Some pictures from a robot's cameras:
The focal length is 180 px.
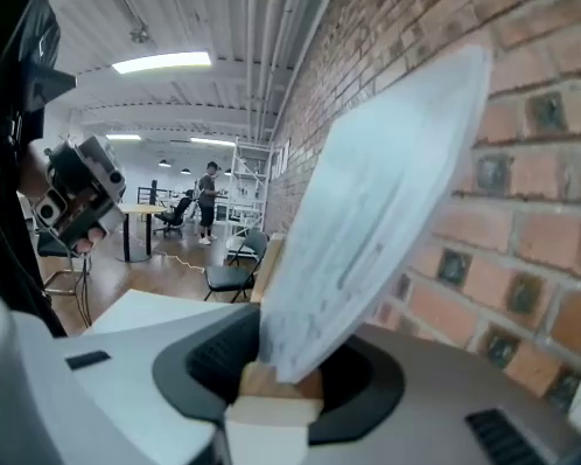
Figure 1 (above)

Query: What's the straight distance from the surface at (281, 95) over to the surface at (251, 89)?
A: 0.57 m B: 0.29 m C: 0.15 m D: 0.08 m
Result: A
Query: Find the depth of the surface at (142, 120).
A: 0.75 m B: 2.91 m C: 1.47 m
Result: B
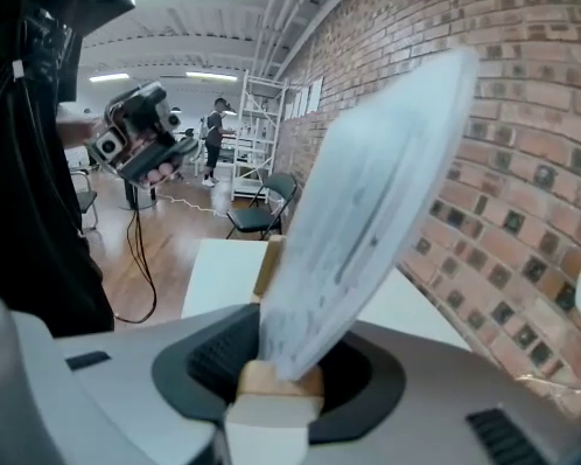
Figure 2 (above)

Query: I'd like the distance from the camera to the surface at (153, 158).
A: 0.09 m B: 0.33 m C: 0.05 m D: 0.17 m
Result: D
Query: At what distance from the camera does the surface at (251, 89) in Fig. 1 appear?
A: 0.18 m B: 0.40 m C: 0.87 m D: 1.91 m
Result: D
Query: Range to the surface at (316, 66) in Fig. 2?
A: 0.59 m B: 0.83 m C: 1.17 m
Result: C
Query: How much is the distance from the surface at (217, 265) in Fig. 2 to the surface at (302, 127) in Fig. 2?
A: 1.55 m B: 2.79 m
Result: A
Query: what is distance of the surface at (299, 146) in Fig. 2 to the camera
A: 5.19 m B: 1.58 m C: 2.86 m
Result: B
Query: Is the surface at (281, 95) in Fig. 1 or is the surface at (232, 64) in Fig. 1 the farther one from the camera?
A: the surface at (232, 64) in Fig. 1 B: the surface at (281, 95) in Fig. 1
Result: B
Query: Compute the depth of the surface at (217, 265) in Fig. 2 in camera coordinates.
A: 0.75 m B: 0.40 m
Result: B
